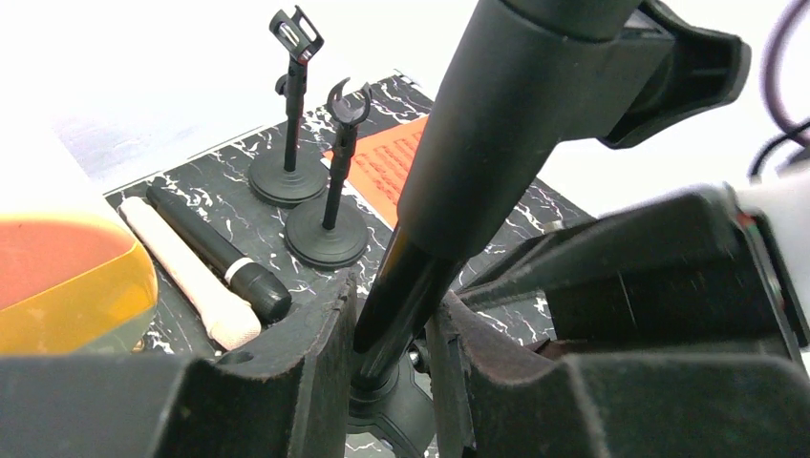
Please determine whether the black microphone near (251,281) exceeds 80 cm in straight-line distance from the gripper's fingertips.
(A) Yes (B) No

(B)

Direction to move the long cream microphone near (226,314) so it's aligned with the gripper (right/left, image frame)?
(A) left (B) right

(B)

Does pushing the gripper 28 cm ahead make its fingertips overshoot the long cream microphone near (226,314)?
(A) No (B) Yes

(B)

